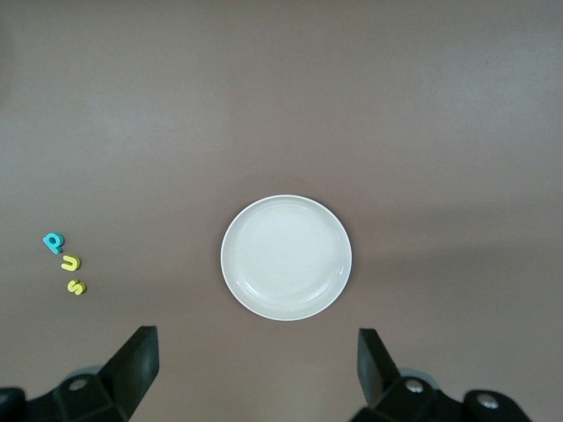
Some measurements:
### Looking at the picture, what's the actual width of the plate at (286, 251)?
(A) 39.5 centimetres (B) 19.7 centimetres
B

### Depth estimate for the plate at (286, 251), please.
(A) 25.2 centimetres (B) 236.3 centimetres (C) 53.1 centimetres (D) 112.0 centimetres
C

